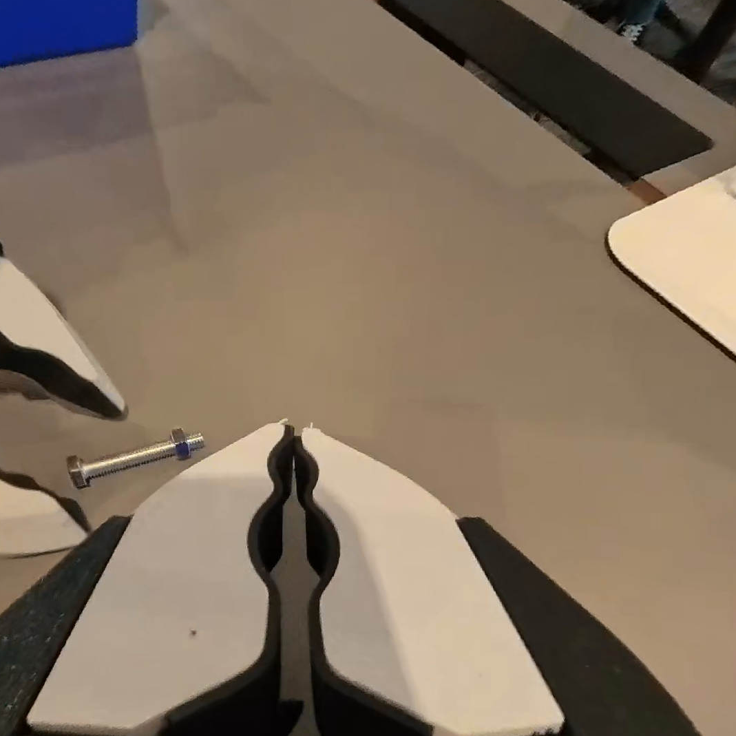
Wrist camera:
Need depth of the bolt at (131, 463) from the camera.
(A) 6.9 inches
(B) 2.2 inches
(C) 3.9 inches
(A) 6.9 inches
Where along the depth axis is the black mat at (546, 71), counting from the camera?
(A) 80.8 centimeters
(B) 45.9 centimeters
(B) 45.9 centimeters
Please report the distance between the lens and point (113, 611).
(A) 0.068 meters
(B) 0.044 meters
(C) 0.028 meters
(A) 0.068 meters
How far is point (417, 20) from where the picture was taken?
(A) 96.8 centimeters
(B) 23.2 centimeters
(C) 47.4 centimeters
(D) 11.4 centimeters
(C) 47.4 centimeters
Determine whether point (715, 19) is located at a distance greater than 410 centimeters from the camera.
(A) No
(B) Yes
(A) No
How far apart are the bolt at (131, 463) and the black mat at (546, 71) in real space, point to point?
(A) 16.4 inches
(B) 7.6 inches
(A) 16.4 inches
